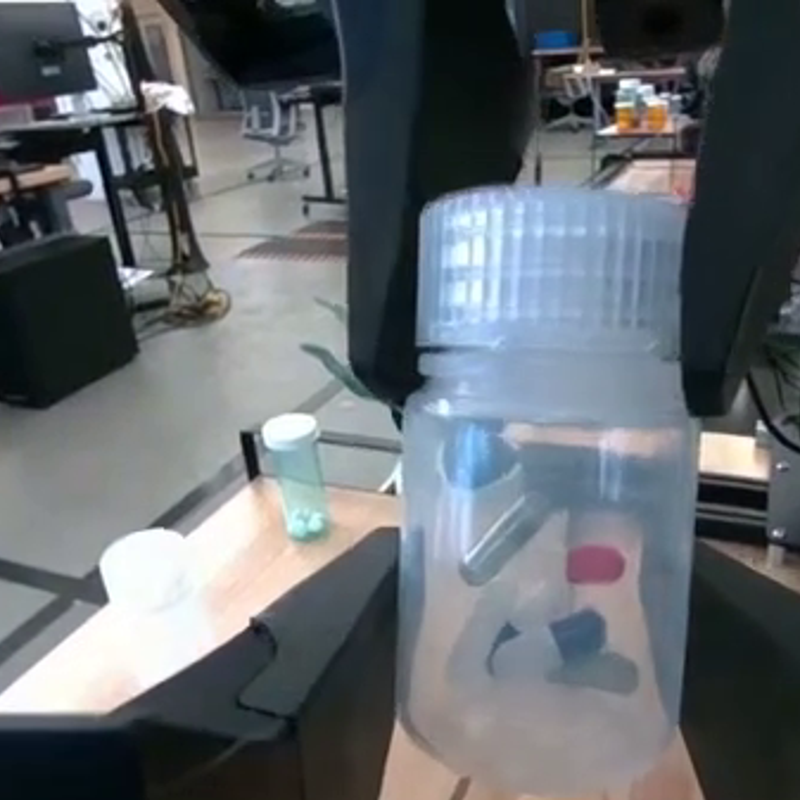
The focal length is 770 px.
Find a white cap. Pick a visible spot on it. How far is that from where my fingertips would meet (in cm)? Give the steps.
Where the fingertips would meet: at (543, 568), depth ≈ 11.0 cm
White cap: at (148, 561), depth ≈ 29.4 cm
Ahead = object depth − fingertip depth = 29.4 − 11.0 = 18.4 cm
Right of the fingertips ≈ -13.5 cm
Down from the fingertips ≈ 3.0 cm
Total distance = √(ahead² + right² + down²) = √(18.4² + (-13.5)² + 3.0²) = 23.0 cm
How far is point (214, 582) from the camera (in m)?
0.372
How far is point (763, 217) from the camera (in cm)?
8.2
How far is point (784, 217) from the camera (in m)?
0.082
